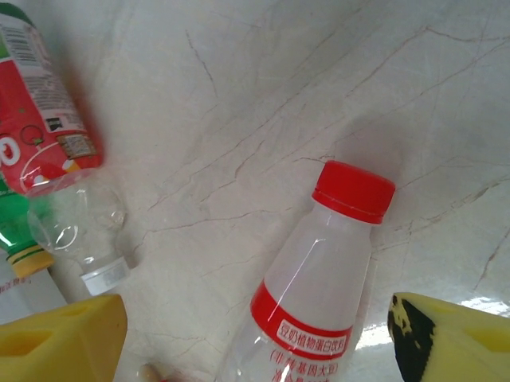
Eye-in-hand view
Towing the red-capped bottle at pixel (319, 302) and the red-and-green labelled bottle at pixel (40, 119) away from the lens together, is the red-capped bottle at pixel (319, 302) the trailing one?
yes

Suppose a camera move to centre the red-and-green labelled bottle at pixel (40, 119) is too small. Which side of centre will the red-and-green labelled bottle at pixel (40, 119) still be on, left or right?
left

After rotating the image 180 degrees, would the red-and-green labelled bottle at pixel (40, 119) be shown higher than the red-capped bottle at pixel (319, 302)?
no

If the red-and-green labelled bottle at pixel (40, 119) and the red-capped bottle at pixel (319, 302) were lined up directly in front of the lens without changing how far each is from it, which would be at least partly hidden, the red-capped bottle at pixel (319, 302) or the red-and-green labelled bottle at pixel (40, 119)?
the red-and-green labelled bottle

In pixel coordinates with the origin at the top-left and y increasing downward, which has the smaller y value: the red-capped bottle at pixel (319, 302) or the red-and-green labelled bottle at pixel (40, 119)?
the red-and-green labelled bottle

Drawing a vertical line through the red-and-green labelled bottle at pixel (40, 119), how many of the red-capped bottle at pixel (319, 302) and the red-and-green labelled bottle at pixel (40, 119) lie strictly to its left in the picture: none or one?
none

